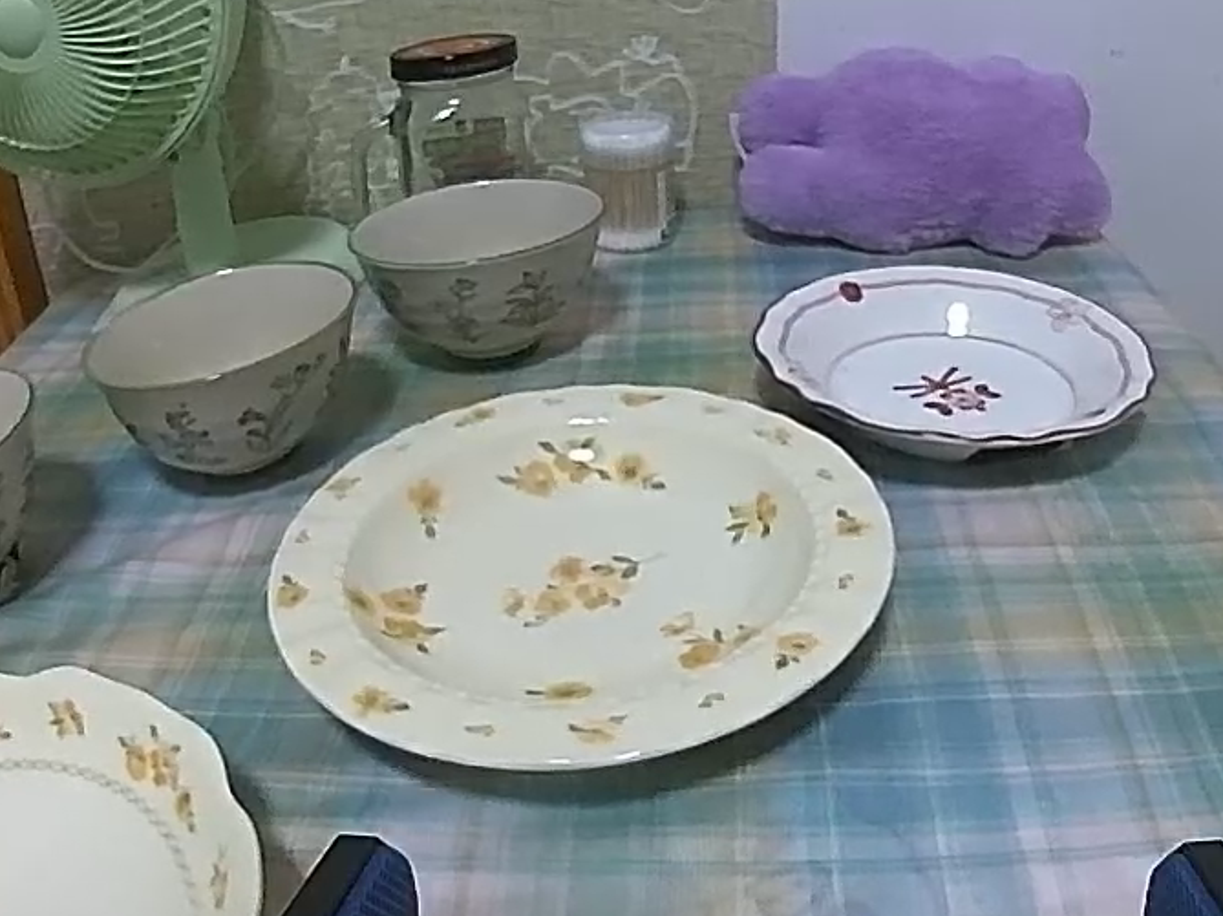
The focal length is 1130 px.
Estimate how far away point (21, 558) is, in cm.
40.9
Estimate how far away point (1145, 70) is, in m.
0.692
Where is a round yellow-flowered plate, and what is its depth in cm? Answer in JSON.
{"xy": [578, 578], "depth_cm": 39.2}
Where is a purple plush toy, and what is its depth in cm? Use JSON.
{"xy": [902, 149], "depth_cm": 63.0}
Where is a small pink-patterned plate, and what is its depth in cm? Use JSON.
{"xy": [944, 364], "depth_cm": 52.4}
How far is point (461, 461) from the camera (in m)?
0.415
